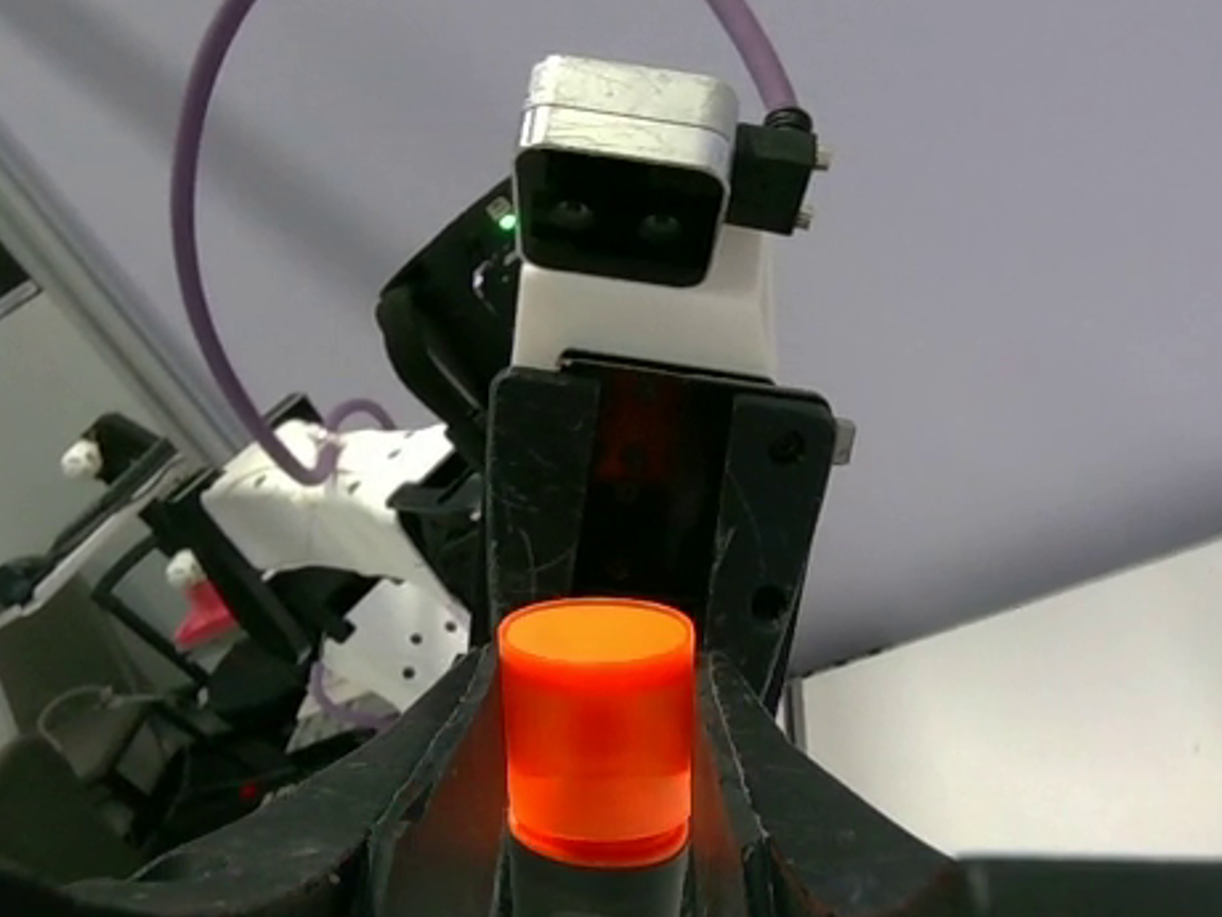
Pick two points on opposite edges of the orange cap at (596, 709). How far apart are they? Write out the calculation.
Physical size ≈ 3.7 cm
Edge pixels: (596, 599), (596, 865)
Size in pixels = 865 − 599 = 266 px
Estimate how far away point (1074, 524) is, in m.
0.79
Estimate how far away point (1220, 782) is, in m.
0.59
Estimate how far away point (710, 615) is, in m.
0.21
